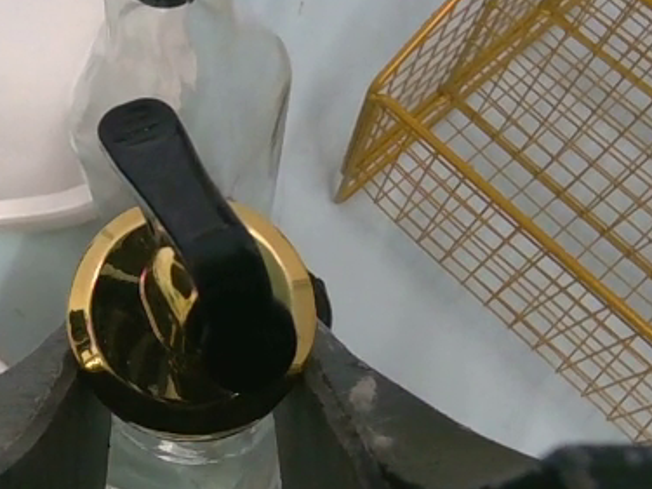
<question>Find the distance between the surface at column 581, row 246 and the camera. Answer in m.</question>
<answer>Around 0.401 m.</answer>
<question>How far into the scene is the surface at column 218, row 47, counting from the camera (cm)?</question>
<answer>Around 17.4 cm.</answer>
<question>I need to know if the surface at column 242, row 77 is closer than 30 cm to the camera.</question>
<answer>yep</answer>
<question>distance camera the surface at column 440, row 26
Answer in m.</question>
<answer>Around 0.292 m.</answer>
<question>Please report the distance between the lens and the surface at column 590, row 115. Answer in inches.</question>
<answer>Approximately 16.7 in.</answer>
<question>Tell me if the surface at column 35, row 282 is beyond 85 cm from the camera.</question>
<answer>nope</answer>
